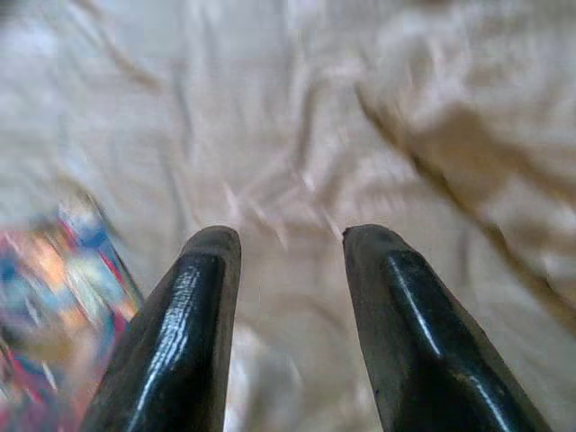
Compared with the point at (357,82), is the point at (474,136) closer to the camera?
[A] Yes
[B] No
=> A
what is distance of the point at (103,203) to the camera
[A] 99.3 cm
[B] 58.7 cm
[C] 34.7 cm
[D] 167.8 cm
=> C
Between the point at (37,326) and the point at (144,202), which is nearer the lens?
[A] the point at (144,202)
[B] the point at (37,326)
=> B
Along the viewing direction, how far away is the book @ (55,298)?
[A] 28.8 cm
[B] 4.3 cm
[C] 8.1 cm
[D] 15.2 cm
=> A
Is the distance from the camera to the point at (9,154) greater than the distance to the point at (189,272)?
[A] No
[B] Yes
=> B
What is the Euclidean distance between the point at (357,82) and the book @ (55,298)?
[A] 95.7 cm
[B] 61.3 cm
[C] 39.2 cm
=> C
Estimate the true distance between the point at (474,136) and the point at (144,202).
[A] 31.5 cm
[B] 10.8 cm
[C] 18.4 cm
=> A
